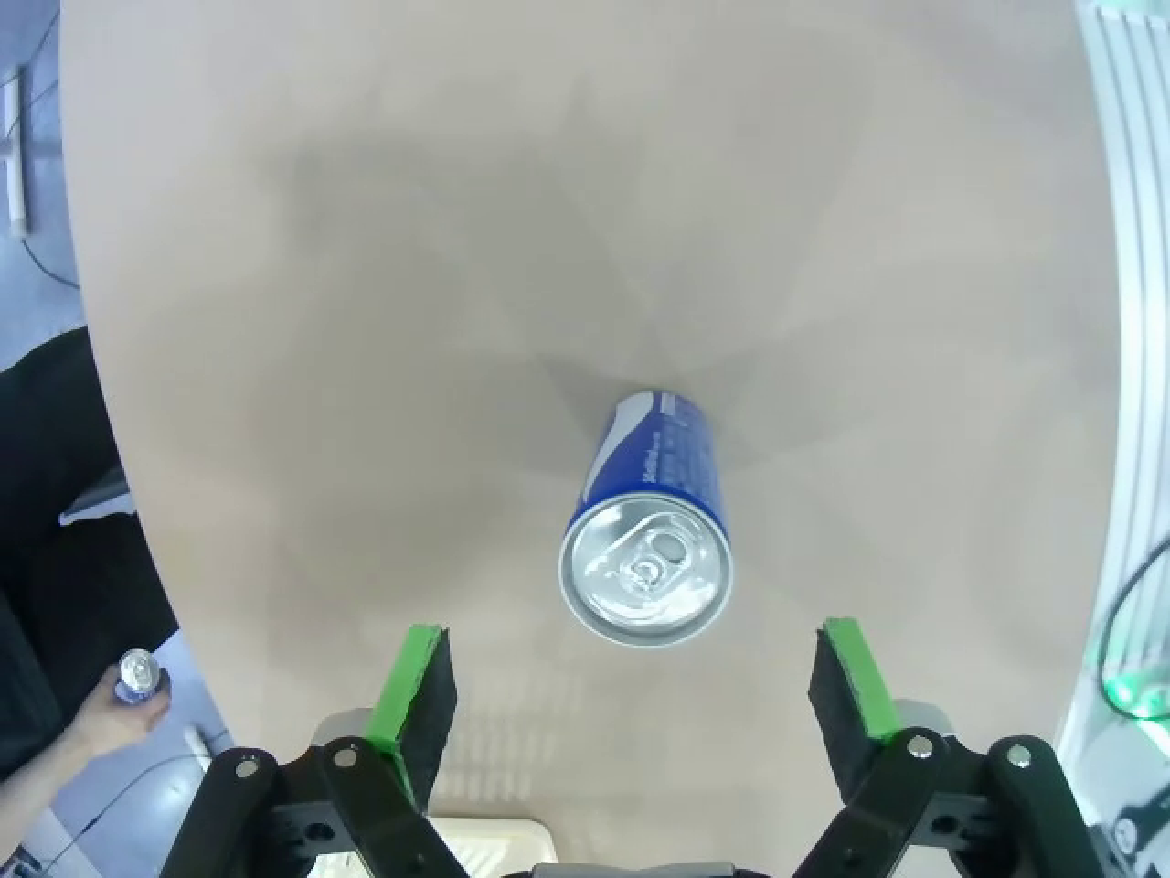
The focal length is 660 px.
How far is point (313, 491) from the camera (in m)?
0.347
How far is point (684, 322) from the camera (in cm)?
29.6
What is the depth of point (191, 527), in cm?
36.7
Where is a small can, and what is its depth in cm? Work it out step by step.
Pixel: (644, 549)
Endpoints: (573, 518), (723, 518)
Apparent size = 723 - 573 = 150 px
Actual size ≈ 4.3 cm
Distance = focal length * actual size / apparent size = 660 * 4.3 / 150 = 18.9 cm
